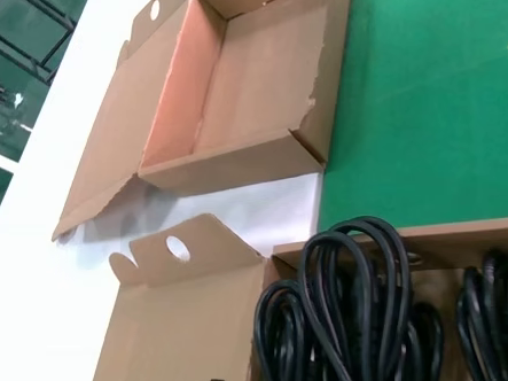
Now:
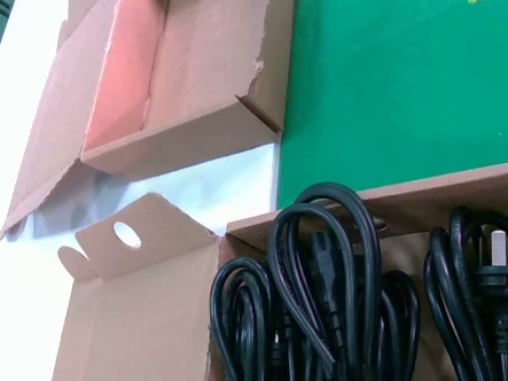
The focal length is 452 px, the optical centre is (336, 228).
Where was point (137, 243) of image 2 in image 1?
[186, 257]
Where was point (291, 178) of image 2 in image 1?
[332, 207]
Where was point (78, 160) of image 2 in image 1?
[136, 174]
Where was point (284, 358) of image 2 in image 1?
[319, 376]
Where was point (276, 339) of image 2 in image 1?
[312, 357]
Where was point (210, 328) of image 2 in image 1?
[252, 342]
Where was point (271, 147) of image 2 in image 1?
[314, 176]
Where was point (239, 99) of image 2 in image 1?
[291, 132]
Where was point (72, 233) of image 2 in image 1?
[124, 241]
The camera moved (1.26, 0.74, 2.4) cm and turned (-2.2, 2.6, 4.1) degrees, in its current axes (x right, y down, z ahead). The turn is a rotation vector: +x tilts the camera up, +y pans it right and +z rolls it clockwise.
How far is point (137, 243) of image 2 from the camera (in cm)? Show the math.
Match in image 1: (186, 257)
Lens distortion: small
With the camera's turn undone = (186, 257) rotated by (2.2, -2.6, -4.1) degrees = (165, 251)
Shift in x = 165 - 137 = 28 px
Pixels from centre = 165 - 336 = -171 px
Depth = (focal length * move right - pixels from centre * move ahead) / shift = (452 * 1.26 - (-171) * 2.4) / 28 = (569.52 - (-410.4)) / 28 = 979.92 / 28 = 35.0 cm
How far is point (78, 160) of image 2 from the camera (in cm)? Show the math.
Match in image 1: (136, 174)
Lens distortion: small
With the camera's turn undone = (136, 174) rotated by (2.2, -2.6, -4.1) degrees = (106, 171)
Shift in x = 106 - 78 = 28 px
Pixels from centre = 106 - 336 = -230 px
Depth = (focal length * move right - pixels from centre * move ahead) / shift = (452 * 1.26 - (-230) * 2.4) / 28 = (569.52 - (-552)) / 28 = 1121.52 / 28 = 40.1 cm
